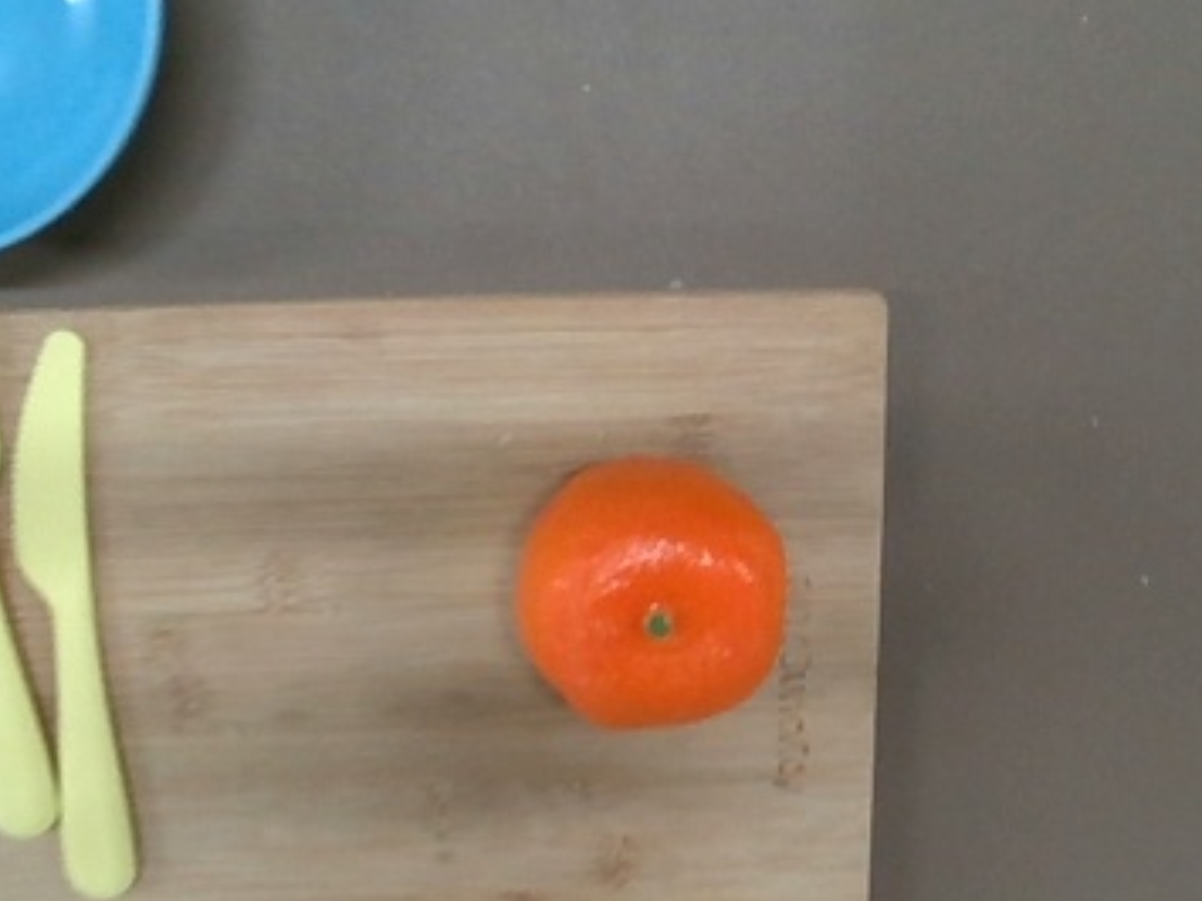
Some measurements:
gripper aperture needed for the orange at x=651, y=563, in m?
0.071 m
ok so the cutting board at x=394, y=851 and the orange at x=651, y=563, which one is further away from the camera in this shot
the cutting board
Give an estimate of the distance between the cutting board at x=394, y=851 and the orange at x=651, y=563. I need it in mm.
141 mm
